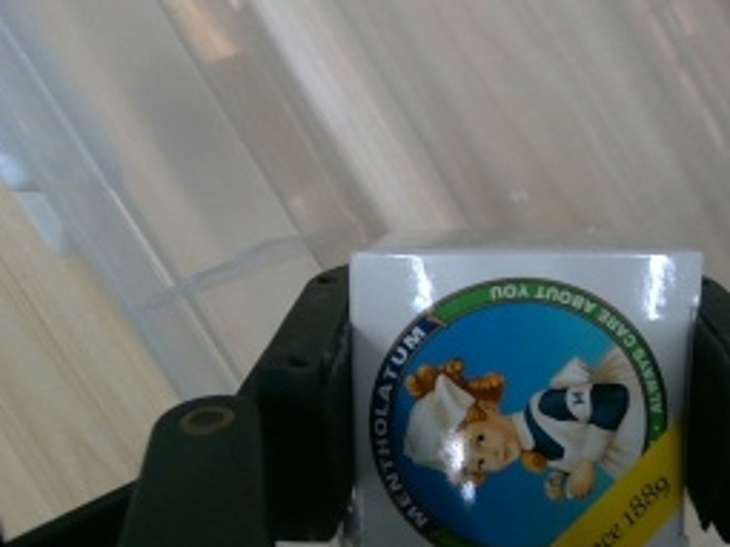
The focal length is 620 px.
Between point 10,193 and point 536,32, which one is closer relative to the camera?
point 536,32

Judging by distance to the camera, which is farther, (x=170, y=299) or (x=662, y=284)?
(x=170, y=299)

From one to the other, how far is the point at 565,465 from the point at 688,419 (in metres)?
0.018

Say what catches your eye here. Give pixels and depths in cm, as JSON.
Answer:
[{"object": "Mentholatum box", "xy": [522, 428], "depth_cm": 8.0}]

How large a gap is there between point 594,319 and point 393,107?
13.8cm

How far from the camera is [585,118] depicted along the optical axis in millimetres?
191

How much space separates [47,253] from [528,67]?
171 millimetres

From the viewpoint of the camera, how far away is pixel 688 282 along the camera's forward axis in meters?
0.078

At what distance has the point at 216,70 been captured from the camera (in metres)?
0.208

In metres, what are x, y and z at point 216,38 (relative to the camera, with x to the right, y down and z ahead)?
(-0.047, -0.075, 0.207)

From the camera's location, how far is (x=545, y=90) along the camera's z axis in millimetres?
192

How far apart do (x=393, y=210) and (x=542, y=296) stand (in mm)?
129

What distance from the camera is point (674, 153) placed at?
188mm

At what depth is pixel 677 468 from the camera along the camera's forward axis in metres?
0.079

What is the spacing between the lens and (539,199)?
197 mm

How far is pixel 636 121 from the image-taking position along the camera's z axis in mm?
189

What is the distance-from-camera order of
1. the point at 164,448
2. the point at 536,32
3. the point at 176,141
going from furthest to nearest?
the point at 176,141 > the point at 536,32 > the point at 164,448

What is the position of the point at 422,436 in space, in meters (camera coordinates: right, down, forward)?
(0.008, 0.022, 0.083)
